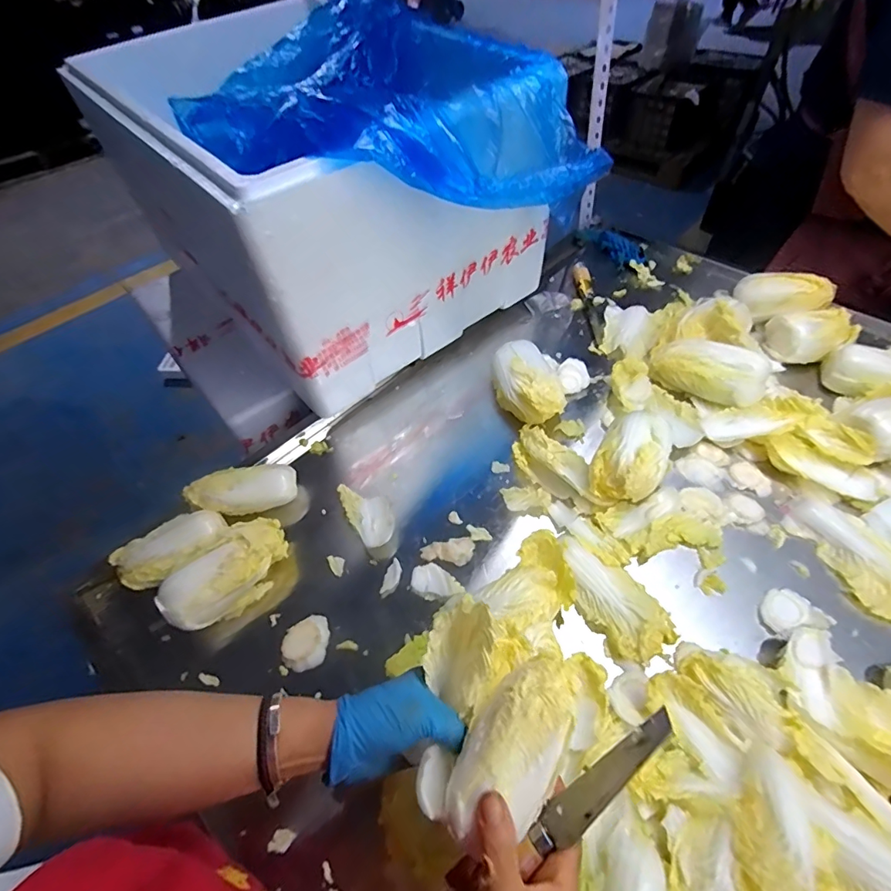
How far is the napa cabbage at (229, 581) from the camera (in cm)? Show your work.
Endpoints: (167, 623), (283, 530)
Real size ≈ 16.0 cm
Size in the image = √((283 − 167)² + (623 − 530)²) = 149 px
Focal length ≈ 480 px
Distance from the camera = focal length × real size / size in the image = 480 × 16.0 / 149 = 51.5 cm
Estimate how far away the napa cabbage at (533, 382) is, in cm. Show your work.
Endpoints: (529, 341), (529, 425)
Real size ≈ 11.7 cm
Size in the image = 425 − 341 = 84 px
Distance from the camera = focal length × real size / size in the image = 480 × 11.7 / 84 = 66.9 cm
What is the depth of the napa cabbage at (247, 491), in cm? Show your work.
Endpoints: (182, 496), (297, 486)
Real size ≈ 13.8 cm
Size in the image = √((297 − 182)² + (496 − 486)²) = 115 px
Distance from the camera = focal length × real size / size in the image = 480 × 13.8 / 115 = 57.6 cm
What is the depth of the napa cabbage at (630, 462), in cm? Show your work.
Endpoints: (635, 410), (635, 503)
Real size ≈ 11.1 cm
Size in the image = 503 − 410 = 93 px
Distance from the camera = focal length × real size / size in the image = 480 × 11.1 / 93 = 57.3 cm
